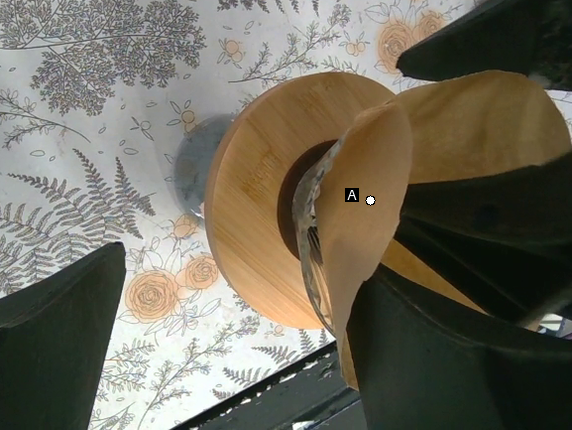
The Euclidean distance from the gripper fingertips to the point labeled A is 5.4 cm.
